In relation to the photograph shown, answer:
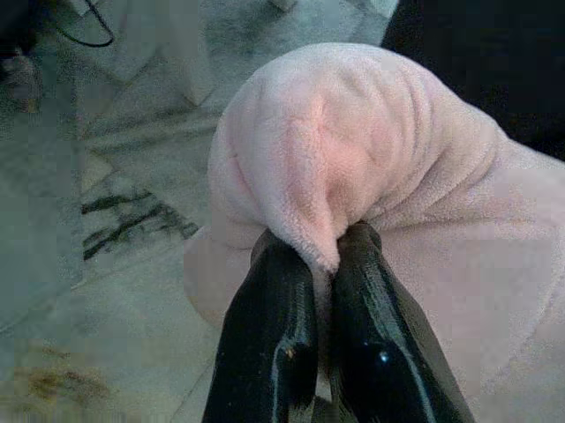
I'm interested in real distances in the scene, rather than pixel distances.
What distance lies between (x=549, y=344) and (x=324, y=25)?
0.855 metres

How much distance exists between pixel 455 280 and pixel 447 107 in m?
0.051

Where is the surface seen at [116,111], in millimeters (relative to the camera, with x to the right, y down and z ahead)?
(-351, -195, 726)

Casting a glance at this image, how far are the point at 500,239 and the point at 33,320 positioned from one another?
74.4 centimetres

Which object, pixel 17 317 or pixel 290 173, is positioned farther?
pixel 17 317

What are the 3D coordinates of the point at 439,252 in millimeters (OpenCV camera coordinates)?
(46, 14, 111)

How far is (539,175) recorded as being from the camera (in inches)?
4.72

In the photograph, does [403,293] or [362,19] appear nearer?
[403,293]

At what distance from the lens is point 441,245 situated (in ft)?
0.365

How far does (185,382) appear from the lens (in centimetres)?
62.3

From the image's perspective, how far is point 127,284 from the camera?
0.646 metres

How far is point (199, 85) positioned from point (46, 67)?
1.228 feet

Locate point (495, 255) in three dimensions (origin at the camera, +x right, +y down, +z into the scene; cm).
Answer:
(6.3, 1.5, 10.9)

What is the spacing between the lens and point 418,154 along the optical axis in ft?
0.324

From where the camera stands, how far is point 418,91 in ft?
0.309

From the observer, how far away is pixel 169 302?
648 millimetres

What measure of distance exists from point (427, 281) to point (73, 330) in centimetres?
69.1

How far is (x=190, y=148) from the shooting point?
2.339ft

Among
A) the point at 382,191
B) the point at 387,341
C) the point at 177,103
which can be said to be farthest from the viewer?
the point at 177,103

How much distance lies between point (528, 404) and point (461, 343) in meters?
0.022

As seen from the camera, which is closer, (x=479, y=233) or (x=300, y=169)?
(x=300, y=169)

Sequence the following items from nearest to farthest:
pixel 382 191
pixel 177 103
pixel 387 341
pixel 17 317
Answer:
pixel 387 341 < pixel 382 191 < pixel 17 317 < pixel 177 103

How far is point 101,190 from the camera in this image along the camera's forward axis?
67.8 cm
